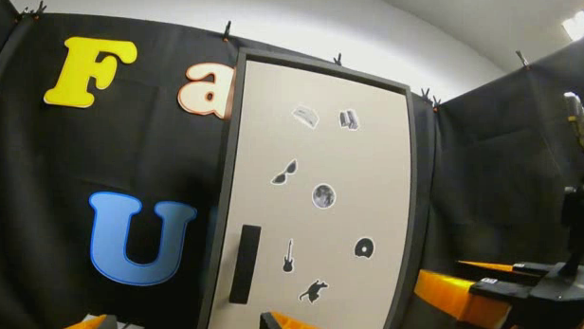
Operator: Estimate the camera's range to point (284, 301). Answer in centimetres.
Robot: 47.6cm
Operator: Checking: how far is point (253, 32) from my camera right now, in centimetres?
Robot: 120.6cm
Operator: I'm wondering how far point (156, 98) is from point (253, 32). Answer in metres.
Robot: 0.586m
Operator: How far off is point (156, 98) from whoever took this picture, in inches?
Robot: 35.2in
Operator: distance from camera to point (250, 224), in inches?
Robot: 19.1in
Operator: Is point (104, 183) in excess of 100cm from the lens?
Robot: no
